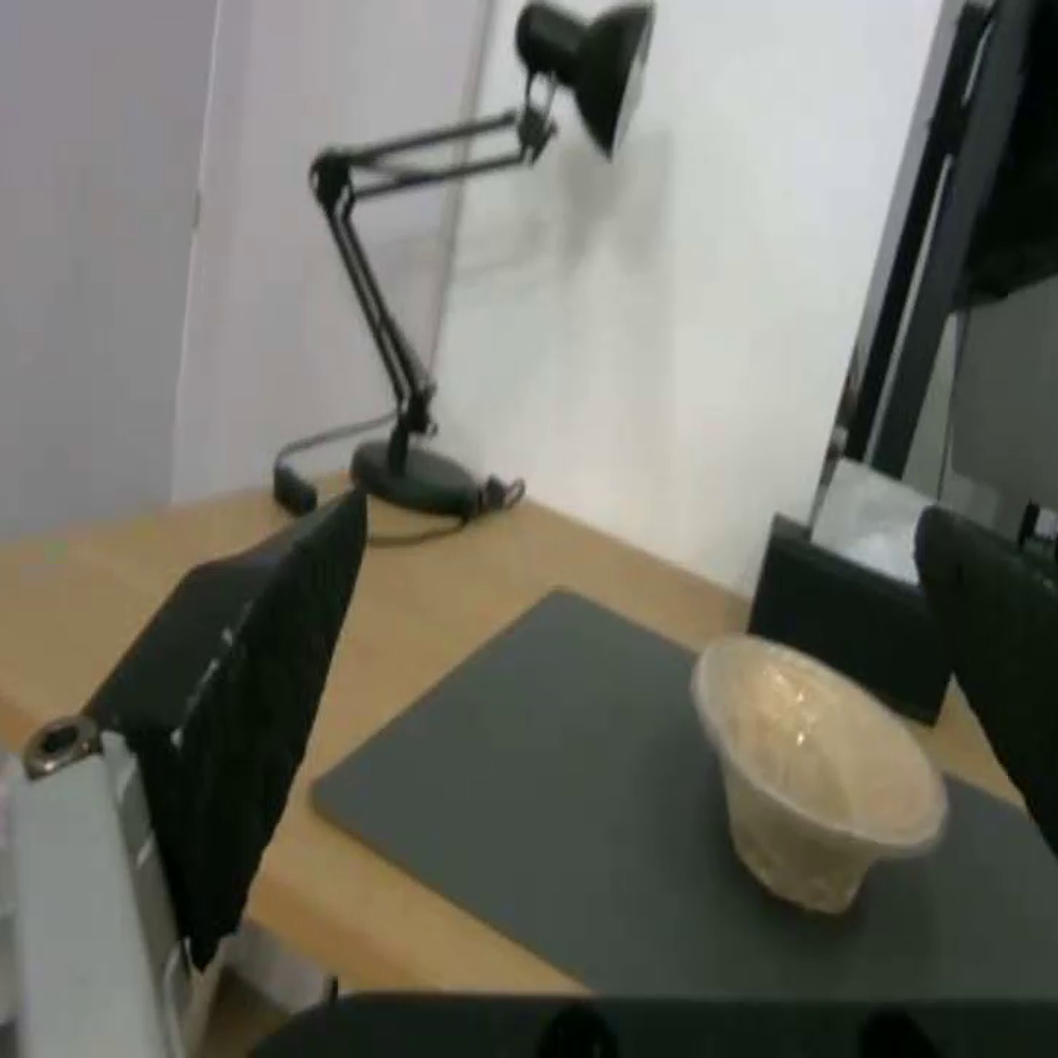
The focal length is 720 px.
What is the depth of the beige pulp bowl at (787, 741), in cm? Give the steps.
Actual span ≈ 16.1 cm
Edges: (716, 641), (873, 861)
Span in the image = √((873 − 716)² + (861 − 641)²) = 270 px
Depth = focal length × actual span / span in the image = 720 × 16.1 / 270 = 42.9 cm
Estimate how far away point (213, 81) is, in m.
0.987
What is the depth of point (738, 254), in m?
0.853
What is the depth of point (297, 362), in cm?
100.9
